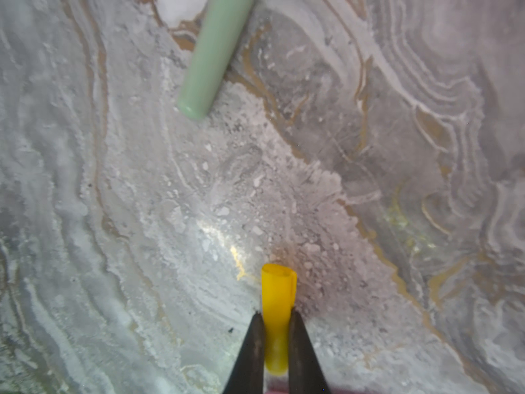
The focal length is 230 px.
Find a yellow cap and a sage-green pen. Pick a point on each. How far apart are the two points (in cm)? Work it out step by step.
Yellow cap: at (277, 276), depth ≈ 8.2 cm
Sage-green pen: at (226, 13), depth ≈ 6.5 cm
Offset in the image plane ≈ 7.8 cm
Depth offset = 8.2 - 6.5 = 1.7 cm
Distance = √(offset in the image plane² + depth offset²) = √(7.8² + 1.7²) = 8.0 cm
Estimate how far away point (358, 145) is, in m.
0.08
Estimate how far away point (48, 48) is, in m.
0.09
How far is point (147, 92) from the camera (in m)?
0.08
